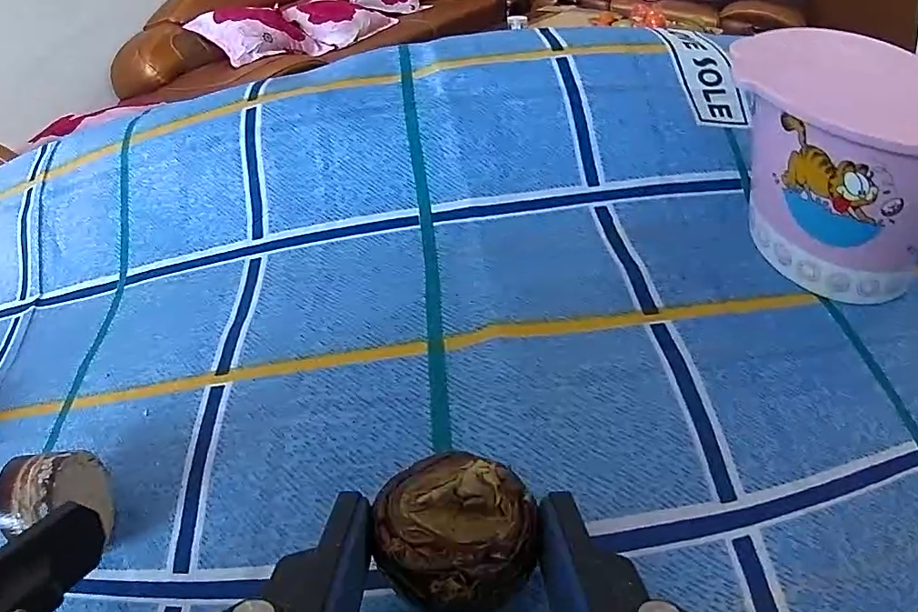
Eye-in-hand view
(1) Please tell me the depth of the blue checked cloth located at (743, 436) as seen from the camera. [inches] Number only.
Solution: 5.8
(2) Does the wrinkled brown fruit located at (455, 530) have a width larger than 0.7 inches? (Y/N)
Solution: Y
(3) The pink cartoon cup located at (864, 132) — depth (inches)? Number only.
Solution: 5.0
